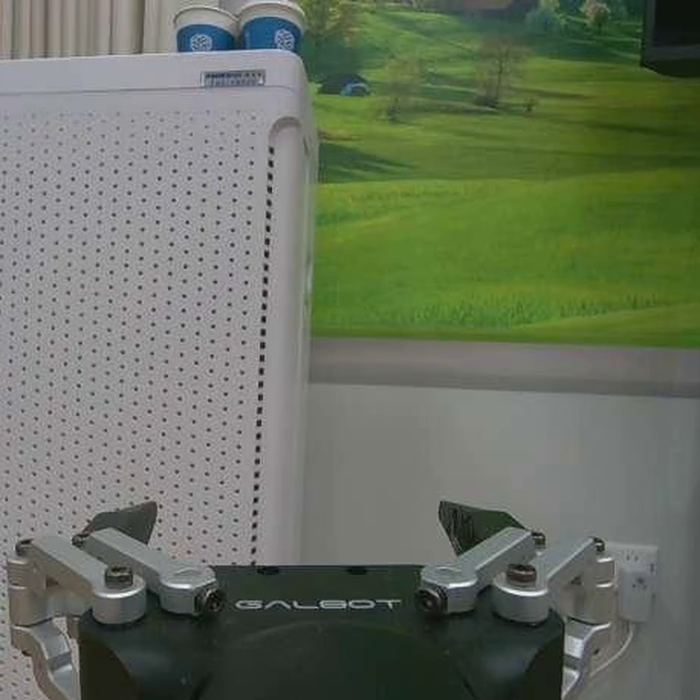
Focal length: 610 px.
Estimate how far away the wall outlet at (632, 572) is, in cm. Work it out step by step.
Real size: about 12.4 cm
Endpoints: (632, 544), (632, 621)
Apparent size = 621 - 544 = 77 px
Depth = focal length * real size / apparent size = 610 * 12.4 / 77 = 98.2 cm
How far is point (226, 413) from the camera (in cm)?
64.3
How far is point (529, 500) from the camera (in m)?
1.045
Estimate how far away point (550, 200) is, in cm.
102.6
